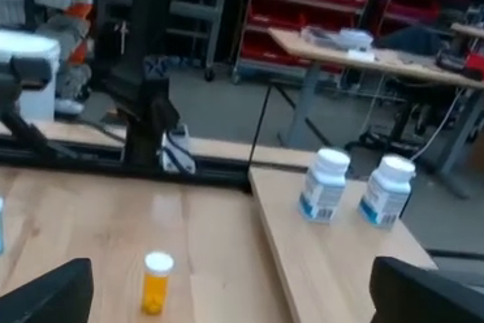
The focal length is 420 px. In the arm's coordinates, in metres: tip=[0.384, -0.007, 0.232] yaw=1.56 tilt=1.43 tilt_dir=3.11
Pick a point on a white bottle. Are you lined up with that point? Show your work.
White bottle: at (320, 198)
Spot straight below the gripper: below the image
Offset right in the image: about 0.168 m
Offset up in the image: about 0.361 m
Image right, in the arm's axes = (cos(yaw), sin(yaw)) = (cos(1.56), sin(1.56)) = (0.011, 1.000)
Image up, in the arm's axes = (-sin(yaw), cos(yaw)) = (-1.000, 0.011)
Move = offset right * image right + offset up * image up = 0.168 * (0.011, 1.000) + 0.361 * (-1.000, 0.011) = (-0.359, 0.172) m
New position = tip + move = (0.384, -0.007) + (-0.359, 0.172) = (0.025, 0.165) m
Distance to move = sqrt((-0.359)^2 + 0.172^2) = 0.398 m
Lined up (within 0.02 m)? 0.398 >= 0.02, so no
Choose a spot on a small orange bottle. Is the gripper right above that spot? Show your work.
Small orange bottle: at (158, 259)
Spot straight below the gripper: below the image
Offset right in the image: about -0.018 m
Offset up in the image: about 0.232 m
Image right, in the arm's axes = (cos(yaw), sin(yaw)) = (cos(1.56), sin(1.56)) = (0.011, 1.000)
Image up, in the arm's axes = (-sin(yaw), cos(yaw)) = (-1.000, 0.011)
Move = offset right * image right + offset up * image up = -0.018 * (0.011, 1.000) + 0.232 * (-1.000, 0.011) = (-0.232, -0.015) m
New position = tip + move = (0.384, -0.007) + (-0.232, -0.015) = (0.152, -0.022) m
Distance to move = sqrt((-0.232)^2 + (-0.015)^2) = 0.232 m
Lined up (within 0.02 m)? 0.232 >= 0.02, so no
